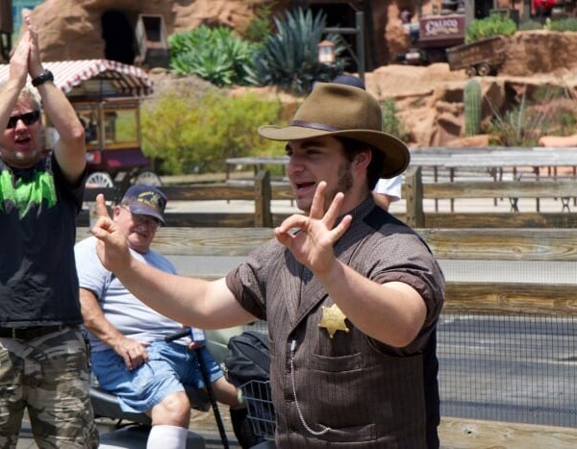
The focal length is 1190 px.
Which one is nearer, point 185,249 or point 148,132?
point 185,249

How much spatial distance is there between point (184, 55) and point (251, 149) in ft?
29.8

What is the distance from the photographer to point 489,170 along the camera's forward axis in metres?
19.6

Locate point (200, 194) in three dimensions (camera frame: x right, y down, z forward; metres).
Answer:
(-0.97, -0.33, 13.14)

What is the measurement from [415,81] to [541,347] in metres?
27.9

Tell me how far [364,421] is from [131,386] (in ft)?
7.92

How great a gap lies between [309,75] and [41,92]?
2908 cm

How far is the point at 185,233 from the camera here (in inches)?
284

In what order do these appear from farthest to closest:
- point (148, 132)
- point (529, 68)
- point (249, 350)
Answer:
1. point (529, 68)
2. point (148, 132)
3. point (249, 350)

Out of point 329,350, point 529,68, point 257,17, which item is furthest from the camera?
point 257,17

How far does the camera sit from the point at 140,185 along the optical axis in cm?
535

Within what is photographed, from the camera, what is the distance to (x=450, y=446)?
5.32 m

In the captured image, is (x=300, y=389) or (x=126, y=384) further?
(x=126, y=384)

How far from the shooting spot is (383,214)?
9.82 ft

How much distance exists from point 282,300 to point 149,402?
2.21 meters

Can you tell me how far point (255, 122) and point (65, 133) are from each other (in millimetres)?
22778

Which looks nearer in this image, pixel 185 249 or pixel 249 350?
pixel 249 350

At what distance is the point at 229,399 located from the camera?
547cm

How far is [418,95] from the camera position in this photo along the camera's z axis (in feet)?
105

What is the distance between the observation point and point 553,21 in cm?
3416

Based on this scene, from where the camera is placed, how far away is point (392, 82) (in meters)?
33.5

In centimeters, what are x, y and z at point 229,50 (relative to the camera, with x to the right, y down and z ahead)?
(-174, -512, 3497)

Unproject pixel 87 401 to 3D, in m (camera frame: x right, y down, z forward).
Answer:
(-0.71, 0.63, 4.21)
